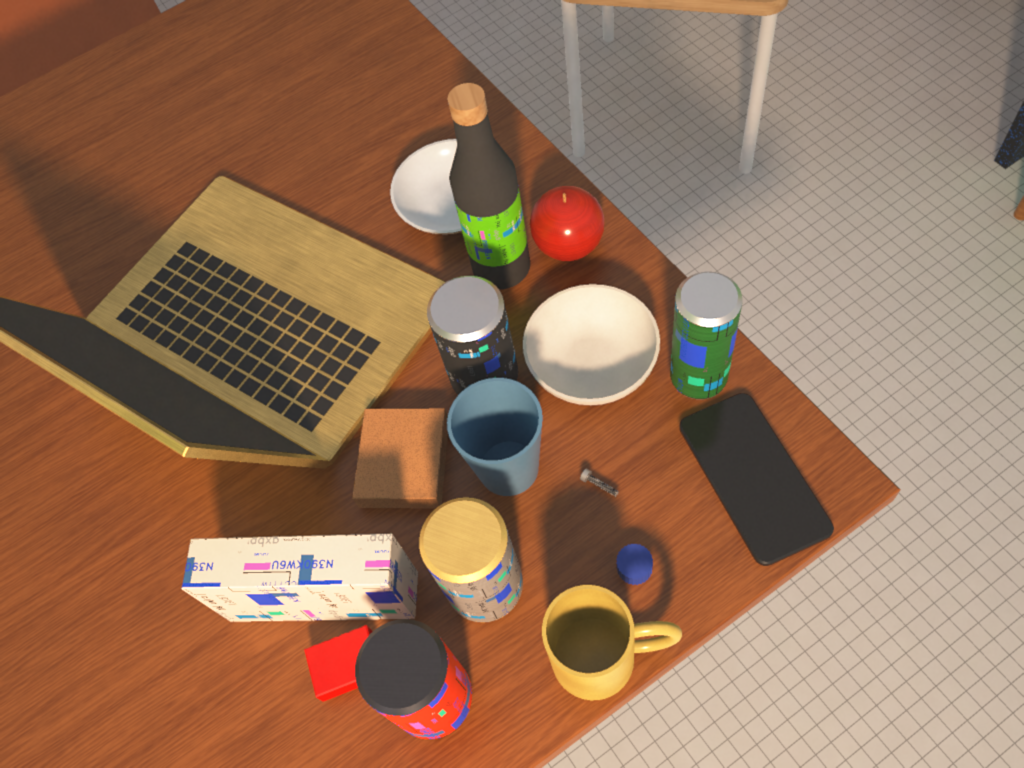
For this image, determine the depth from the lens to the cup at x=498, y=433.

32.9 in

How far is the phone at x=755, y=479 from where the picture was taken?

31.5 in

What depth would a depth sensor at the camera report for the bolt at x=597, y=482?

32.1 in

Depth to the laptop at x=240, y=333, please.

36.6 in

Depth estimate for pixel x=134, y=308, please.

37.7 in

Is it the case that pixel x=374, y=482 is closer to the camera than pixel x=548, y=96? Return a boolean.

true

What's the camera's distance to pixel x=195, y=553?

28.5 in

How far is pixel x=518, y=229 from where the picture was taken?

34.3 in

